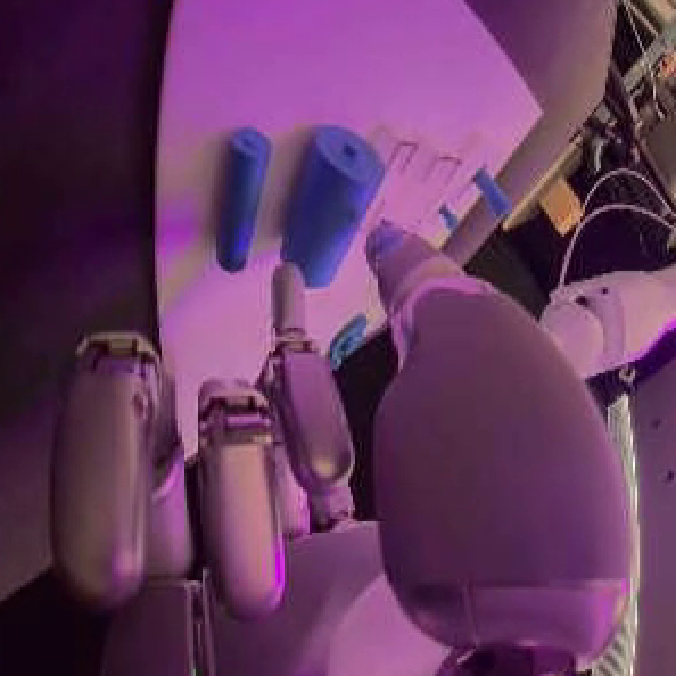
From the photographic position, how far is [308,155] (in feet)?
0.405

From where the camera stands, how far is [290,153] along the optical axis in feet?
0.392

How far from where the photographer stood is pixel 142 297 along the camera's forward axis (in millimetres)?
121

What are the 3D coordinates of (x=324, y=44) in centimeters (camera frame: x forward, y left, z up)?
(8.9, 0.6, 8.2)

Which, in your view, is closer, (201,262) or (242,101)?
(242,101)

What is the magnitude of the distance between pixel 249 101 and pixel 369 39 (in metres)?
0.051

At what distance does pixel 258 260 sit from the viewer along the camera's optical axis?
15.9cm

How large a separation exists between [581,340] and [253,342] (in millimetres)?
378

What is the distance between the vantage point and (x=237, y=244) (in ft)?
0.374

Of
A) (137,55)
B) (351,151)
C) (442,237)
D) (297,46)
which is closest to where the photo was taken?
(137,55)

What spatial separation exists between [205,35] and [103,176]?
4.5cm

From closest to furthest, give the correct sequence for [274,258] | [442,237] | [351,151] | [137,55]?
[137,55], [351,151], [274,258], [442,237]

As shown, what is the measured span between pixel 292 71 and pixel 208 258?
74 mm

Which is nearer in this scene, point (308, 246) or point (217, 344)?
point (308, 246)

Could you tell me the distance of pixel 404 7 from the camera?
0.303ft

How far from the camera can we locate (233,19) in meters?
0.065

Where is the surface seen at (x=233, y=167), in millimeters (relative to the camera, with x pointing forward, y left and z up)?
(93, 35, 45)

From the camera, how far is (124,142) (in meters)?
0.073

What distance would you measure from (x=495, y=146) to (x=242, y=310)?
0.264 meters

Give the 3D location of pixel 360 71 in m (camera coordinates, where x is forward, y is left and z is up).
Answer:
(0.108, -0.008, 0.087)

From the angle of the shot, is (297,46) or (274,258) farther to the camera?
(274,258)

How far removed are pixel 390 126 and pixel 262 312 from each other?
0.123m

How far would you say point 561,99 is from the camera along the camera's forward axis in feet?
0.929
